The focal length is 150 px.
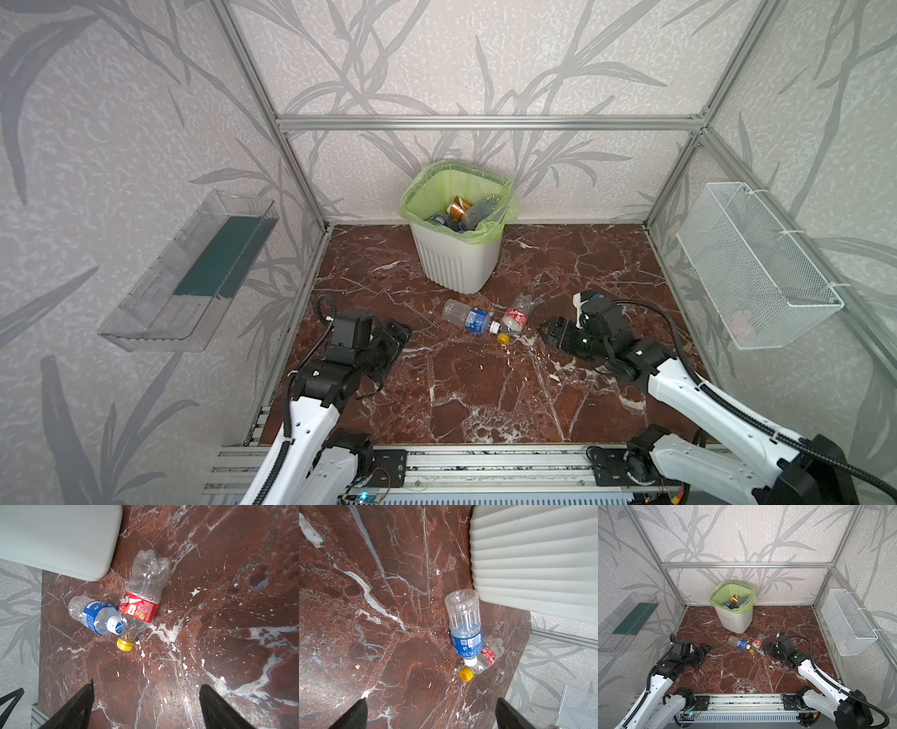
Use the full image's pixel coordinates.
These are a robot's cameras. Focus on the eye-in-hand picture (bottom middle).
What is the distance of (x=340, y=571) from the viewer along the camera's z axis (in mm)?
156

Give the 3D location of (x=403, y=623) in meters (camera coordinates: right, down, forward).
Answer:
(-0.074, 0.010, 0.233)

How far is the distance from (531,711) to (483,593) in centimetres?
70.7

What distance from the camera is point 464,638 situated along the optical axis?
290 mm

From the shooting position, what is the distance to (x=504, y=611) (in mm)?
545

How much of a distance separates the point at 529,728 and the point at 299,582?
21.3cm

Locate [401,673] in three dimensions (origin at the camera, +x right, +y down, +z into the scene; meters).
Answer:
(-0.084, 0.093, 0.244)

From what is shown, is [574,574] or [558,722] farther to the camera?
[558,722]

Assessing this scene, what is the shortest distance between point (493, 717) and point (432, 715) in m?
0.463

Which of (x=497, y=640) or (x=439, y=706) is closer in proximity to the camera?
(x=439, y=706)

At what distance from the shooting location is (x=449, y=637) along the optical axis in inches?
13.03

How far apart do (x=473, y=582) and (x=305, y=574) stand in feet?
0.956

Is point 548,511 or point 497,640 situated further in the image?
point 497,640

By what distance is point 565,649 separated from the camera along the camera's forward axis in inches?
32.99

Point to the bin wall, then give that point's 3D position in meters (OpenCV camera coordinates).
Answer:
(550, 561), at (0.142, -0.073, 0.230)

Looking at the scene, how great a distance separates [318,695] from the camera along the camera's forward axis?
0.508 feet

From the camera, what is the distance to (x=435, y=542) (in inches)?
10.04

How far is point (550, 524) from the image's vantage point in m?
0.216
